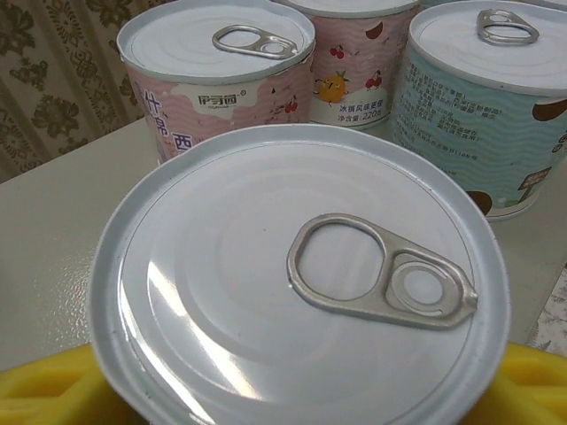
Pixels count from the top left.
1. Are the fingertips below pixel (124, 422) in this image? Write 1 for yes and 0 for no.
0
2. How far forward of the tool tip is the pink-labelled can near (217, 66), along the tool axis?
59 millimeters
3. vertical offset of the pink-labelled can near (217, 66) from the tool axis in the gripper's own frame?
up: 67 millimeters
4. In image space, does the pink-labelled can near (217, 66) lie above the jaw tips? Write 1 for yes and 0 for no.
1
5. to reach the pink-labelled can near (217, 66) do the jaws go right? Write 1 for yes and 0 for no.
0
